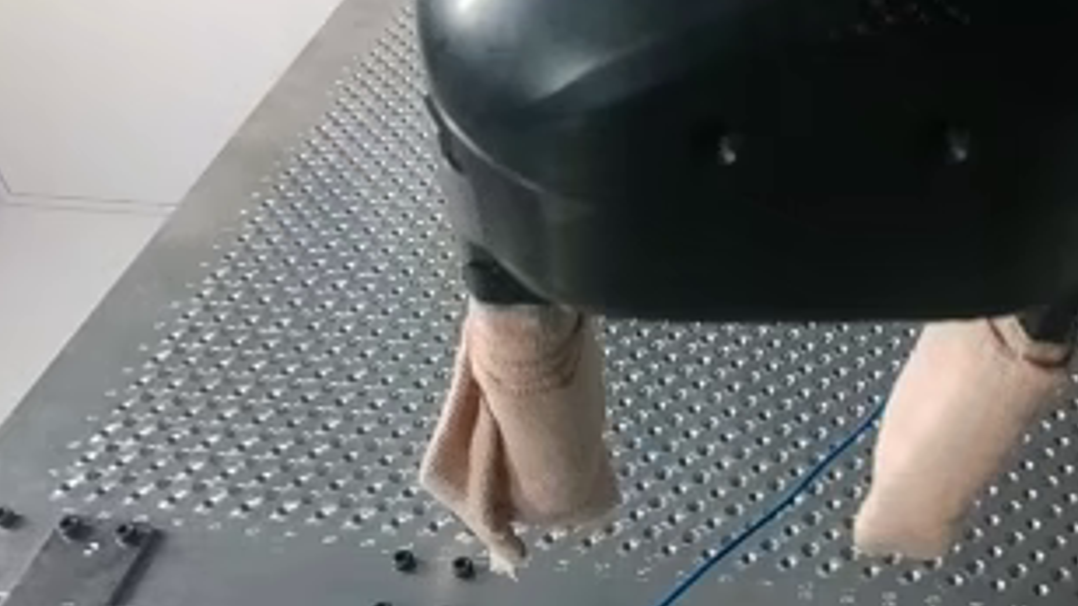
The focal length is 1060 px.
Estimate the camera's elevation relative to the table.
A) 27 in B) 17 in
B) 17 in

